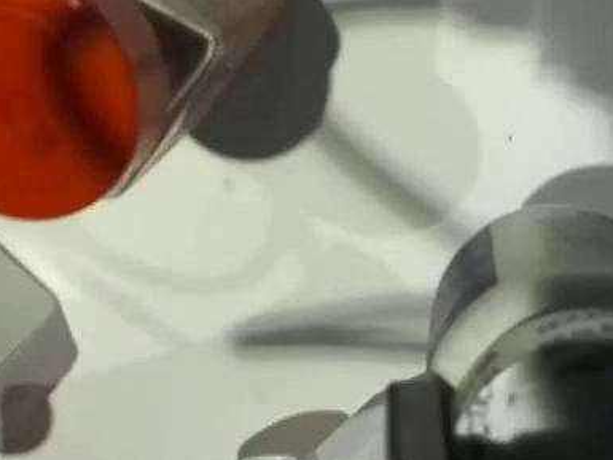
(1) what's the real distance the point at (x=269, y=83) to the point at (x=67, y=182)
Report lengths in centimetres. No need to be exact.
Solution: 11
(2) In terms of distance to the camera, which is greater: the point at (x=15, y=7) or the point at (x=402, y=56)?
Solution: point at (x=402, y=56)
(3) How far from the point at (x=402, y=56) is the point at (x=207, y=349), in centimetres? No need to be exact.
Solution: 10
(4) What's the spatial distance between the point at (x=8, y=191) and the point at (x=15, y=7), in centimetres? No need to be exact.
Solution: 3
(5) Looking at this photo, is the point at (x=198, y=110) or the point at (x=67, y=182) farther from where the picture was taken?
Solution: point at (x=198, y=110)
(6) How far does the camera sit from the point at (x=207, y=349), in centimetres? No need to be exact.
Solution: 34
